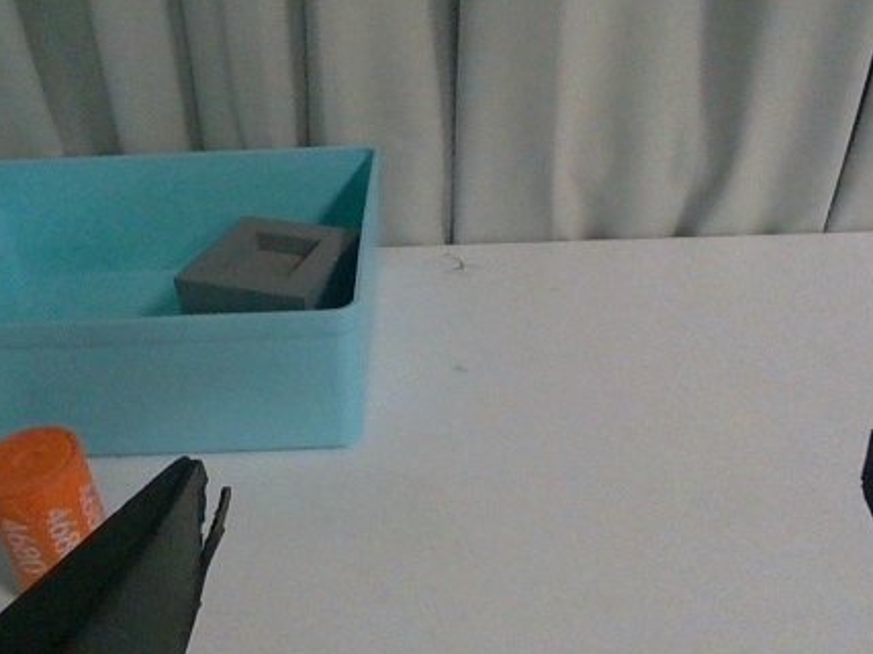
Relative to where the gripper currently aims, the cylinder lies 18 centimetres to the left and 19 centimetres down.
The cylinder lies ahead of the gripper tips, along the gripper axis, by 18 centimetres.
